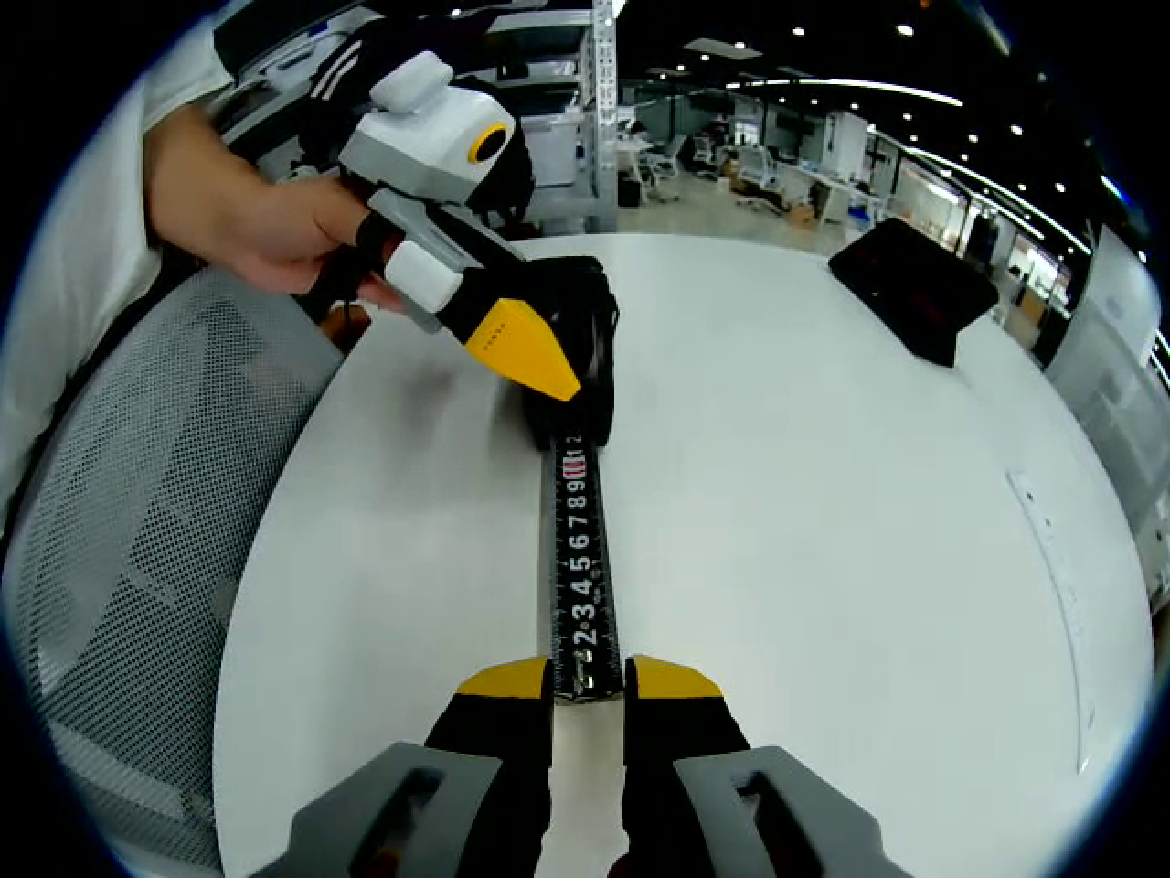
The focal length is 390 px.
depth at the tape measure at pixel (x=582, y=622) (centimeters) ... 12
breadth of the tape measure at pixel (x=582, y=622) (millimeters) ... 19
